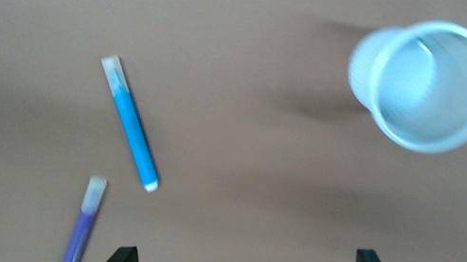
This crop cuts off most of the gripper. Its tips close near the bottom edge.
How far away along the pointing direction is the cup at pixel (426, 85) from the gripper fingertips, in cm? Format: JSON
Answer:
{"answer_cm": 19.1}
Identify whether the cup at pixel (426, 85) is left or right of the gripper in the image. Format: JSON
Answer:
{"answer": "right"}
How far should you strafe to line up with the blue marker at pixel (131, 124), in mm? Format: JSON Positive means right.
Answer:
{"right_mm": -124}
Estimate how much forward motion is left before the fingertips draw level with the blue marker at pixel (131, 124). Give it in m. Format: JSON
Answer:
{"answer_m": 0.193}
